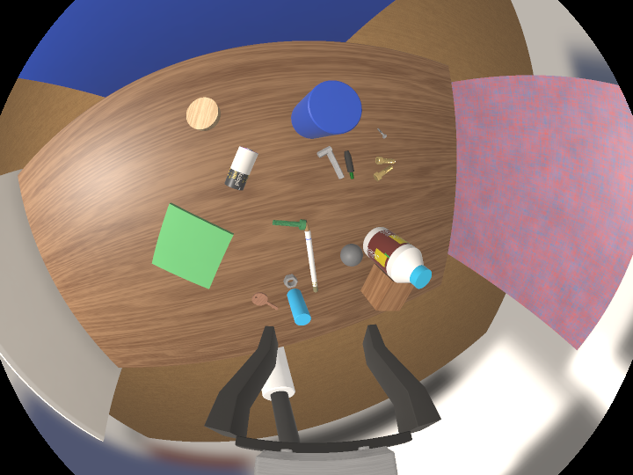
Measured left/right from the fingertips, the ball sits two inches to the right.
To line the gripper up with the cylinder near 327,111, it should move zero inches to the right and six inches up.
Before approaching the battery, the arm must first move four inches to the left and three inches up.
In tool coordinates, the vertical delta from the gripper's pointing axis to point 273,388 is seventeen inches down.
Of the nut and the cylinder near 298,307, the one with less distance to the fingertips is the cylinder.
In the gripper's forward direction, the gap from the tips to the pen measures seven inches.
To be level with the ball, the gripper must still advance seven inches.
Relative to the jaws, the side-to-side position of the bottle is four inches to the right.
